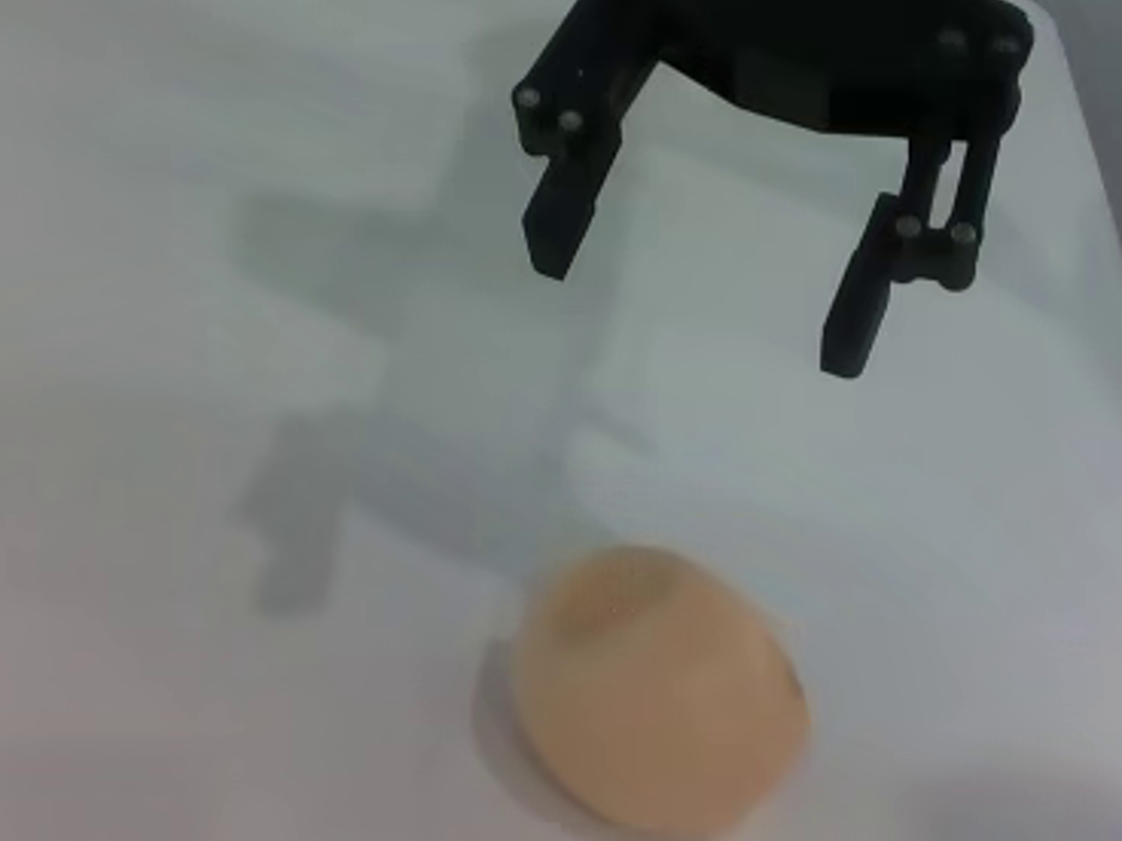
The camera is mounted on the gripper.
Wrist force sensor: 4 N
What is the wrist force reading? The wrist force sensor reads 4 N.
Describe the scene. A dark gripper with its jaws open reaches in from the top of the view, above a pale, smooth surface. A rounded tan object rests on the surface near the bottom, and soft shadows fall across the surface.
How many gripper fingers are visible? Two gripper fingers are visible.
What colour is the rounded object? The rounded object is a light orange-tan.
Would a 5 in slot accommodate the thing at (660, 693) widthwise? yes
